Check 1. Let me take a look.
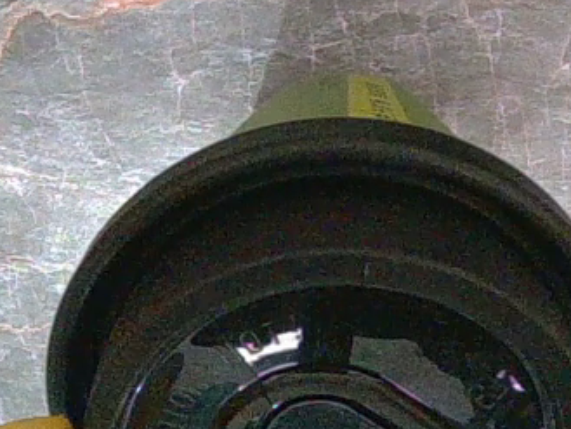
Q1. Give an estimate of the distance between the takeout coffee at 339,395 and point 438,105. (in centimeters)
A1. ~12.6 centimeters

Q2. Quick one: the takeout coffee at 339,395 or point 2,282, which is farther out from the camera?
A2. point 2,282

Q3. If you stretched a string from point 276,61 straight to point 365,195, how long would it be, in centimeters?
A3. ~11.4 centimeters

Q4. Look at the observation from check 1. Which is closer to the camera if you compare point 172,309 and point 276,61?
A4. point 172,309

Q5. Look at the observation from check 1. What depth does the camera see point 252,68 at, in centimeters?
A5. ~19.5 centimeters

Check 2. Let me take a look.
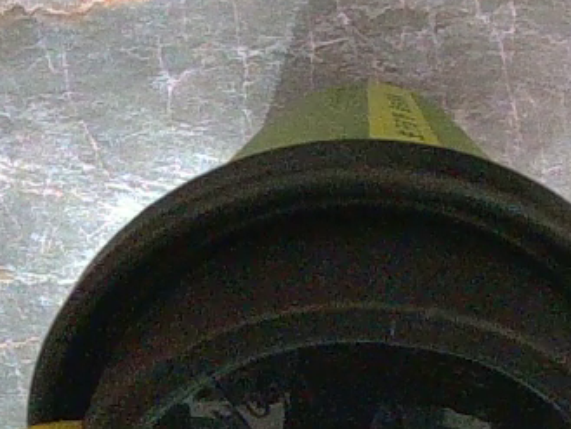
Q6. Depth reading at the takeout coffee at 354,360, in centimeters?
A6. ~7.5 centimeters

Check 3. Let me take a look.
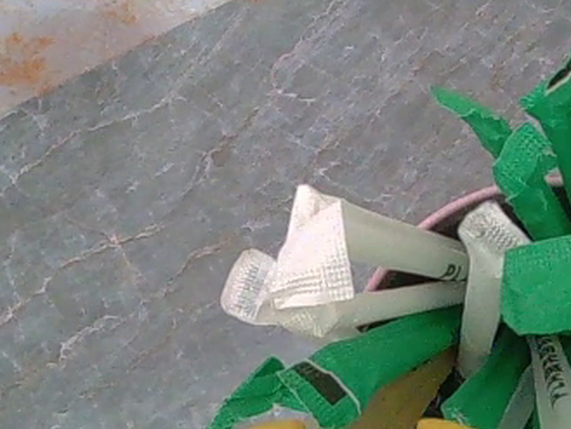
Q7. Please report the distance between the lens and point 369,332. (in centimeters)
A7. ~13.6 centimeters

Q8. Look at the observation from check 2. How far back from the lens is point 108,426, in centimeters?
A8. ~7.5 centimeters

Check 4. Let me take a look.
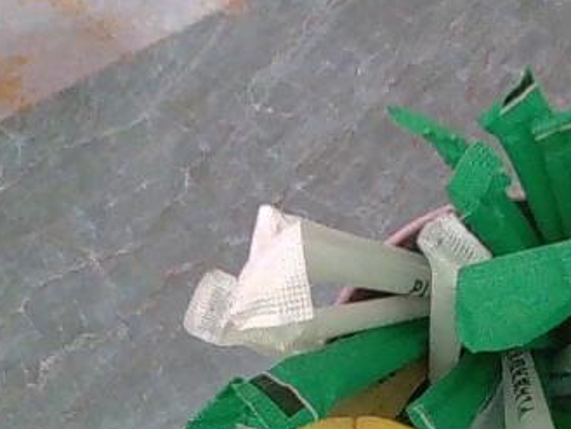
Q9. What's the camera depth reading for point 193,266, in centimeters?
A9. ~36.6 centimeters

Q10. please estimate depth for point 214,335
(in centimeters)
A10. ~12.9 centimeters

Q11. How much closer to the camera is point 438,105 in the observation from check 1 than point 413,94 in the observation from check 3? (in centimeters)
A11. 15.3 centimeters

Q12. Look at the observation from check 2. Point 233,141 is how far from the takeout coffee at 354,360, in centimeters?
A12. ~12.3 centimeters

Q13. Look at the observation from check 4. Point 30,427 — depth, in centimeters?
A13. ~37.6 centimeters

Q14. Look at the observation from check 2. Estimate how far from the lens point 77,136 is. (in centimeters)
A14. ~19.4 centimeters

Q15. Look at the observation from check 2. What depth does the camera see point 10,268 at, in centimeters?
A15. ~21.3 centimeters

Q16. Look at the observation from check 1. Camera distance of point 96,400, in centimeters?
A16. ~9.2 centimeters

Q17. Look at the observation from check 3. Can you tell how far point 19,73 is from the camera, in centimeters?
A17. ~40.7 centimeters

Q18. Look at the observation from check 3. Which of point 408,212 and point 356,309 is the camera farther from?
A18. point 408,212

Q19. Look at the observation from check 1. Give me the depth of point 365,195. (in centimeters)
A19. ~8.8 centimeters

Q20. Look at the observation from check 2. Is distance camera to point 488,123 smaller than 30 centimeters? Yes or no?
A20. yes

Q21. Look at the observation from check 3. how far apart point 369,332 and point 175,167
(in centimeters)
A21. ~26.4 centimeters

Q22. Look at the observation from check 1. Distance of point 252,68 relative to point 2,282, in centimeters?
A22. ~10.9 centimeters

